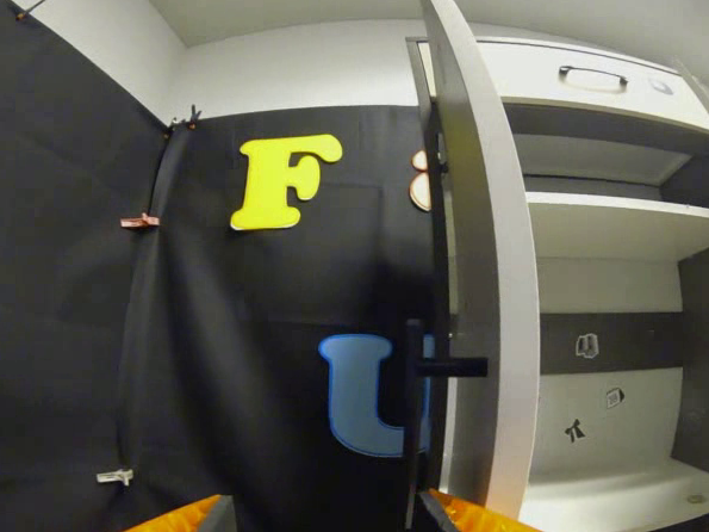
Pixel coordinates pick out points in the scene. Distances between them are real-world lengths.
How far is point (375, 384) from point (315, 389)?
16.9cm

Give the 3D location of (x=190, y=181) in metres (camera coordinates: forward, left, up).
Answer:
(1.068, 0.491, 0.307)

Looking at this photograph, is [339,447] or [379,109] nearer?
[339,447]

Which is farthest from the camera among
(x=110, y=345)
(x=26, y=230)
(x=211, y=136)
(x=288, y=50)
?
(x=288, y=50)

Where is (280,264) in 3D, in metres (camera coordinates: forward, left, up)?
(1.086, 0.212, 0.008)

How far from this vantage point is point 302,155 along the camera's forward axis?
1.198 m

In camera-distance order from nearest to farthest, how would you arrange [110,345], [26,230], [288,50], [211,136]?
1. [26,230]
2. [110,345]
3. [211,136]
4. [288,50]

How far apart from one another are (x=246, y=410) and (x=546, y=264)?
0.842m

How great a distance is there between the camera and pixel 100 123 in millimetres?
733

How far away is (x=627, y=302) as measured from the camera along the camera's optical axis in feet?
2.047

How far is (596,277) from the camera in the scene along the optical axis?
0.652 metres

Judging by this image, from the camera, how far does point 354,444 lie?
3.114 feet

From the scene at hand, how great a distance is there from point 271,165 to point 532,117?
85.5 centimetres

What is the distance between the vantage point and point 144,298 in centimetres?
85.4

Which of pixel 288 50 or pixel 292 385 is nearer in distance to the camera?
pixel 292 385

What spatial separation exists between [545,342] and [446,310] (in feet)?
1.194

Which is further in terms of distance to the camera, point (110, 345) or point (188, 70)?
point (188, 70)

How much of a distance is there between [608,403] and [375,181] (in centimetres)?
92.7

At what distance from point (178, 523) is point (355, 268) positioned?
998 mm

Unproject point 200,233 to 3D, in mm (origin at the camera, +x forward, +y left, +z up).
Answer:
(1035, 438, 117)

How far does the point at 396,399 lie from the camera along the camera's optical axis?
3.171 feet

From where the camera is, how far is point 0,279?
1.506 ft

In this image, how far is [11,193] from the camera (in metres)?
0.486
